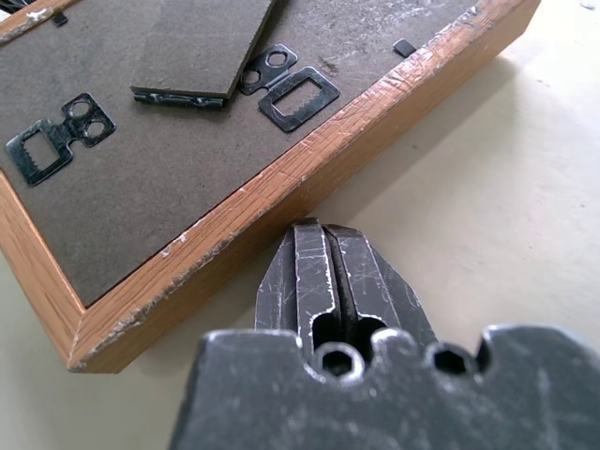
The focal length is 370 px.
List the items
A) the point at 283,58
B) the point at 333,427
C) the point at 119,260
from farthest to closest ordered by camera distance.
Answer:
1. the point at 283,58
2. the point at 119,260
3. the point at 333,427

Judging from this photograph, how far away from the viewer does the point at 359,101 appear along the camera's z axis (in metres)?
0.10

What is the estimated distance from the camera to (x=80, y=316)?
0.08 m

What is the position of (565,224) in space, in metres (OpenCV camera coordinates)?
(0.078, 0.000, 0.106)

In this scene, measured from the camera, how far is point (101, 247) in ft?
0.30

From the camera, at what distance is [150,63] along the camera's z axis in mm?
113

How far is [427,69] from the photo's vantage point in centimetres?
9.9

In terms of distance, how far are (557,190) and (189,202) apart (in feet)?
0.35

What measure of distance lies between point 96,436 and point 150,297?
0.156 feet

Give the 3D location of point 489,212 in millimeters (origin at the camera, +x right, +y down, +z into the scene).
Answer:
(58, -4, 110)

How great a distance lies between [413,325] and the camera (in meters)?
0.06

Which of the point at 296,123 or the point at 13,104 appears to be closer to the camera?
the point at 296,123

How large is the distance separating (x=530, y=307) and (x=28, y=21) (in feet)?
0.65

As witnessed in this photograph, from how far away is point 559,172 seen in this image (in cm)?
11.2

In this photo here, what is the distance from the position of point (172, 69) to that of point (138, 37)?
0.03 m

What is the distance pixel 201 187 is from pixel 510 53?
12.4 cm

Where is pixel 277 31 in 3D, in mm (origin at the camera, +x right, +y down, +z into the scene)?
(-6, -61, 116)

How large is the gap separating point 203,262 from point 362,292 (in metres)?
0.04

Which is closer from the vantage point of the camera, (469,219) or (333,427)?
(333,427)

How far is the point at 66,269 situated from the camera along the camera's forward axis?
9.1 centimetres

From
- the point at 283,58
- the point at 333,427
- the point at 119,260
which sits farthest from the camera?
the point at 283,58

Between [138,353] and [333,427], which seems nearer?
[333,427]

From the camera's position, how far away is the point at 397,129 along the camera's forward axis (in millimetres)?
108
